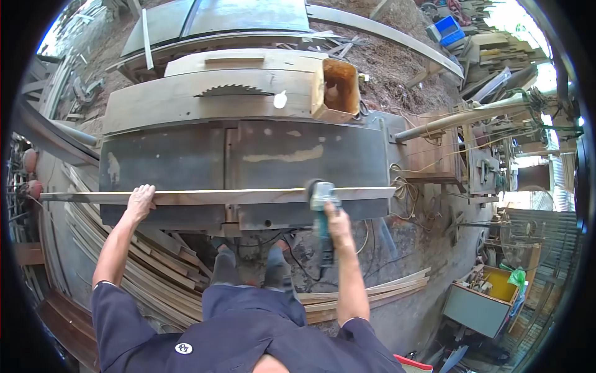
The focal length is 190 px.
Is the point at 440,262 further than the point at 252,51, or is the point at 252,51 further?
the point at 440,262

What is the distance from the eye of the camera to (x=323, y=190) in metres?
0.55

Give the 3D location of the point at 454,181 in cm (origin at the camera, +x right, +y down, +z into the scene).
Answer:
(145.5, -3.1, 134.7)

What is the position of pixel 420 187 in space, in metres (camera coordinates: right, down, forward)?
(1.301, 0.024, 1.737)

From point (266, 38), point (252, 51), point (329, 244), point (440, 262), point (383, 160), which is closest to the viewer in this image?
point (329, 244)

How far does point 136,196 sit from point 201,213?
0.23 meters

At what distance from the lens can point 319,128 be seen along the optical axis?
66.7cm

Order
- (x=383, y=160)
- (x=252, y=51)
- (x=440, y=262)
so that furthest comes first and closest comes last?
(x=440, y=262) → (x=383, y=160) → (x=252, y=51)

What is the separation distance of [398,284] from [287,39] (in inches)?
91.89

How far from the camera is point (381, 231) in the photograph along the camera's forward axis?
161.3 centimetres

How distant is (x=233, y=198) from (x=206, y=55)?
1.760 feet

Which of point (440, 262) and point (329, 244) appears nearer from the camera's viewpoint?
point (329, 244)

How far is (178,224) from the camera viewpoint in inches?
23.08

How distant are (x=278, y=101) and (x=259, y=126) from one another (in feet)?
0.35

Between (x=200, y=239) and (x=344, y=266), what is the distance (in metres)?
1.33

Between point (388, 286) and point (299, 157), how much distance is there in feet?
5.84

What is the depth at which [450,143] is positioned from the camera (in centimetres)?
125.2

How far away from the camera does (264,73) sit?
579 millimetres

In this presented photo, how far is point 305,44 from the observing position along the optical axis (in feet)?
2.76

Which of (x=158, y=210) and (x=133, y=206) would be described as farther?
(x=158, y=210)

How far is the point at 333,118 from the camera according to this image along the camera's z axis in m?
0.55

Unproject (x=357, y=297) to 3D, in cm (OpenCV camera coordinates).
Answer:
(15.0, 28.7, 41.2)

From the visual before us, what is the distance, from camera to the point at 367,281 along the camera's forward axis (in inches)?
61.43
